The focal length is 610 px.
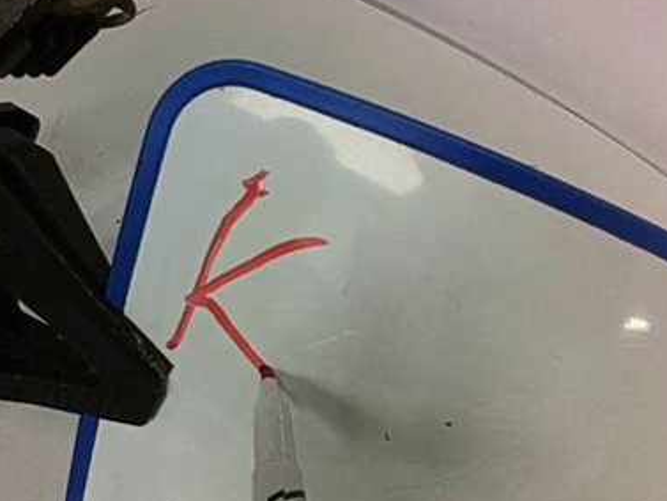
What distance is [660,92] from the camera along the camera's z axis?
500 mm

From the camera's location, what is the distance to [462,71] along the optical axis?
1.756 feet

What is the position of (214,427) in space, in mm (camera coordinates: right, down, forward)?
(-29, 44, 146)

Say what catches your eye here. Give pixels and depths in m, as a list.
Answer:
- marker (278, 471): 0.106 m

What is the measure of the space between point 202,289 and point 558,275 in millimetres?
78

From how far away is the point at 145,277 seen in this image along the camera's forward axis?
13.8 centimetres

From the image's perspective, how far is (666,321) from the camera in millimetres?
118

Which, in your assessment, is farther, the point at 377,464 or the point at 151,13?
the point at 151,13

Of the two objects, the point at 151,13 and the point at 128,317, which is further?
the point at 151,13

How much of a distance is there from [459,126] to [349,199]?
373 mm

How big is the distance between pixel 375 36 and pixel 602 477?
49.1cm

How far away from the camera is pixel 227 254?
132mm

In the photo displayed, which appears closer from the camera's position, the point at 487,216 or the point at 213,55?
the point at 487,216

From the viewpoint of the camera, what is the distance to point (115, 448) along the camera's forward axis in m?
0.154

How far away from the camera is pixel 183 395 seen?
5.71 inches

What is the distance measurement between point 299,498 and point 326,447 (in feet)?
0.146

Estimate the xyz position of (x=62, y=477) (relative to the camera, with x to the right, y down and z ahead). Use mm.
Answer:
(-123, 105, 247)

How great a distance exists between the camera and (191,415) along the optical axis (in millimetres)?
146
